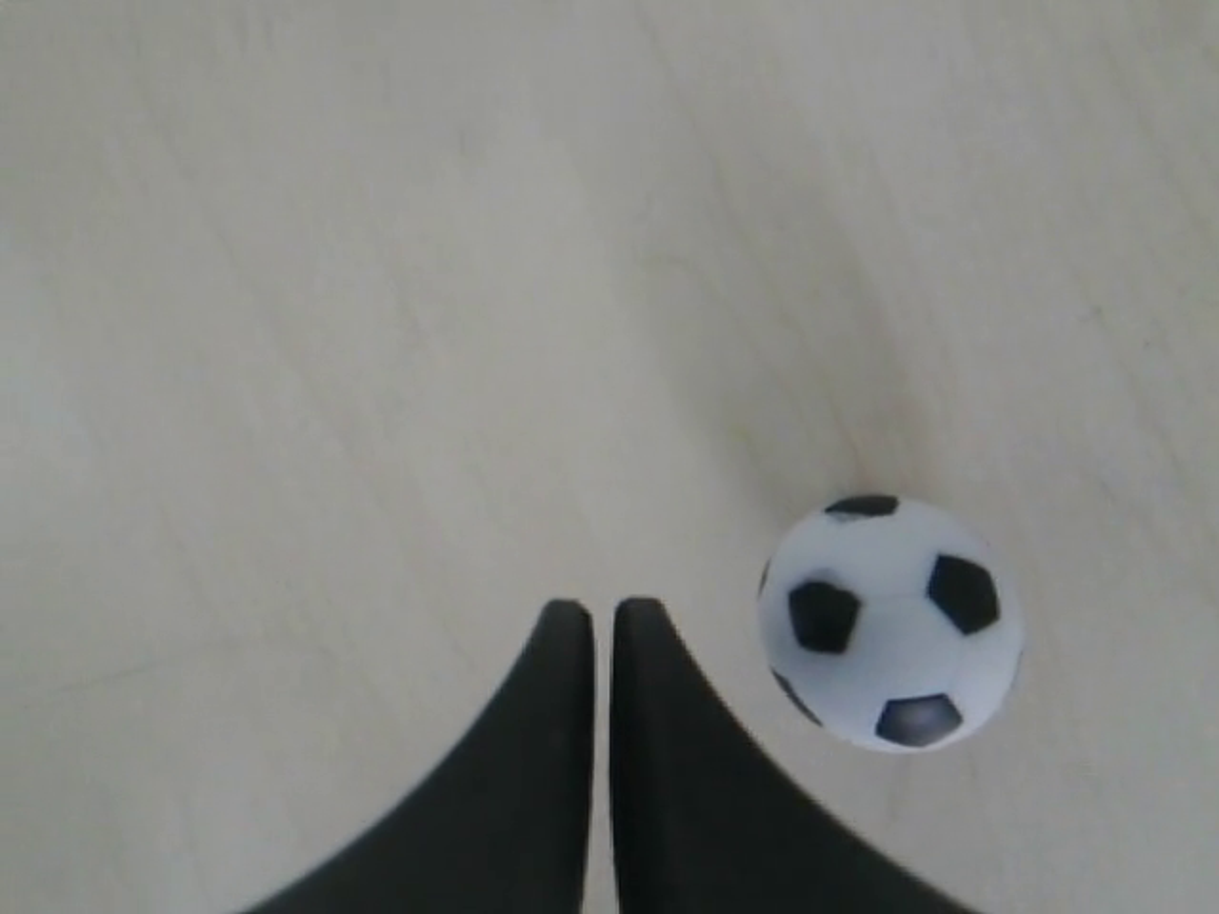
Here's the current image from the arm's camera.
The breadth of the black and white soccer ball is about 1.2 inches.
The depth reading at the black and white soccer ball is 4.5 inches.
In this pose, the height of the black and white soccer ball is 1.3 inches.
